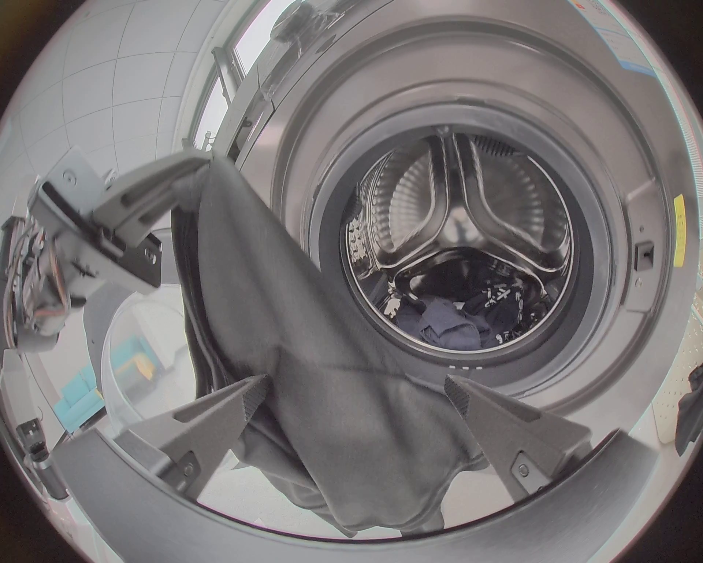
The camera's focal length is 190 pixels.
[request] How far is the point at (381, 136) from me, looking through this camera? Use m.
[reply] 0.131 m
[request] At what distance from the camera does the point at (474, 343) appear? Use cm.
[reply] 27.4 cm
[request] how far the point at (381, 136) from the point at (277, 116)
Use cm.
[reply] 13.7 cm
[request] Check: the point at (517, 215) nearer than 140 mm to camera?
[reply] no
